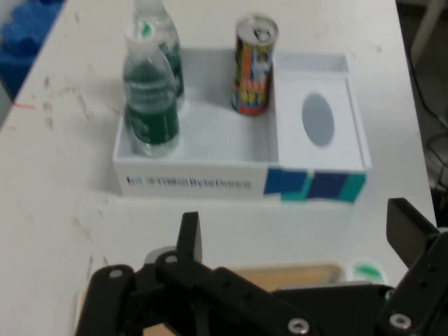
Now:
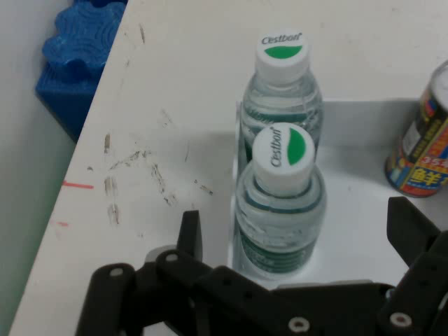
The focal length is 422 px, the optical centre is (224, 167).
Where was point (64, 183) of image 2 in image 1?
[15, 104]
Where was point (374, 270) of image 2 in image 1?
[217, 152]
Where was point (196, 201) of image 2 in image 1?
[108, 118]
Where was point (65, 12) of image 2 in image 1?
[20, 8]
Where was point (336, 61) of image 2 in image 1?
[210, 42]
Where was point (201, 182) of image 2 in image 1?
[111, 106]
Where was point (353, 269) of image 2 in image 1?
[204, 151]
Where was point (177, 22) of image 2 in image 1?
[104, 13]
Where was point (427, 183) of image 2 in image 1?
[250, 102]
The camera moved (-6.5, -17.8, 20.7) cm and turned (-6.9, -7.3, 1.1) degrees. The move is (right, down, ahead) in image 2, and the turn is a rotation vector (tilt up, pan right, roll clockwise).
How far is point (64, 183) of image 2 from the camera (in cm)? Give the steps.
In image 1: (15, 104)
Lens distortion: small
Corrected for the turn = (15, 104) rotated by (6.9, 7.3, -1.1) degrees = (73, 59)
Shift in y = 59 - 183 = -124 px
Pixels from centre = 59 - 167 = -108 px
Depth = (focal length * move down - pixels from centre * move ahead) / shift = (422 * (-17.8) - (-108) * 20.7) / (-124) = (-7511.6 - (-2235.6)) / (-124) = -5276 / (-124) = 42.5 cm
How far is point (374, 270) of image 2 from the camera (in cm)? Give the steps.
In image 1: (217, 152)
Lens distortion: small
Corrected for the turn = (217, 152) rotated by (6.9, 7.3, -1.1) degrees = (270, 100)
Shift in y = 100 - 270 = -170 px
Pixels from centre = 100 - 167 = -67 px
Depth = (focal length * move down - pixels from centre * move ahead) / shift = (422 * (-17.8) - (-67) * 20.7) / (-170) = (-7511.6 - (-1386.9)) / (-170) = -6124.7 / (-170) = 36.0 cm
